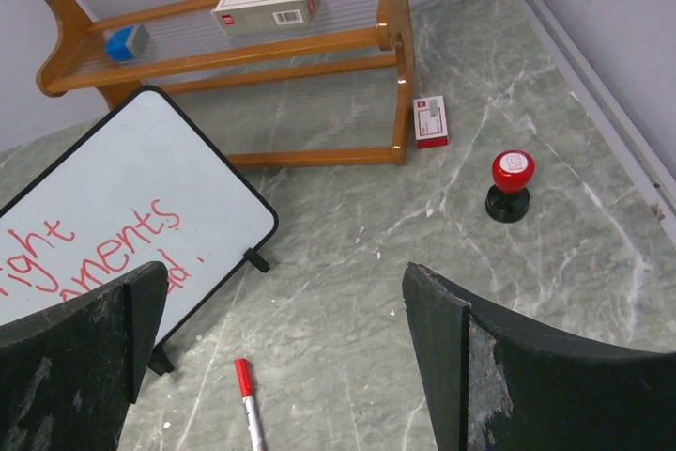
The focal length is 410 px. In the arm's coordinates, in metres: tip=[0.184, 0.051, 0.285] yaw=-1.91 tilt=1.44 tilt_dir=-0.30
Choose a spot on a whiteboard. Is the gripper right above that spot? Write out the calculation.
Whiteboard: at (142, 197)
Spot straight below the gripper: (393, 399)
Offset right in the picture ≈ -0.218 m
Offset up in the picture ≈ 0.186 m
Picture right, in the arm's axes = (cos(yaw), sin(yaw)) = (cos(-1.91), sin(-1.91)) = (-0.333, -0.943)
Picture up, in the arm's axes = (-sin(yaw), cos(yaw)) = (0.943, -0.333)
Move = offset right * picture right + offset up * picture up = -0.218 * (-0.333, -0.943) + 0.186 * (0.943, -0.333) = (0.248, 0.144) m
New position = tip + move = (0.184, 0.051) + (0.248, 0.144) = (0.432, 0.195) m
Length of the move = sqrt(0.248^2 + 0.144^2) = 0.287 m
Lined up (within 0.02 m)? 0.287 >= 0.02, so no
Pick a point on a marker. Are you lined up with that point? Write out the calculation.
Marker: at (241, 364)
Spot straight below the gripper: (393, 399)
Offset right in the picture ≈ -0.151 m
Offset up in the picture ≈ 0.041 m
Picture right, in the arm's axes = (cos(yaw), sin(yaw)) = (cos(-1.91), sin(-1.91)) = (-0.333, -0.943)
Picture up, in the arm's axes = (-sin(yaw), cos(yaw)) = (0.943, -0.333)
Move = offset right * picture right + offset up * picture up = -0.151 * (-0.333, -0.943) + 0.041 * (0.943, -0.333) = (0.089, 0.129) m
New position = tip + move = (0.184, 0.051) + (0.089, 0.129) = (0.273, 0.180) m
Length of the move = sqrt(0.089^2 + 0.129^2) = 0.157 m
Lined up (within 0.02 m)? 0.157 >= 0.02, so no
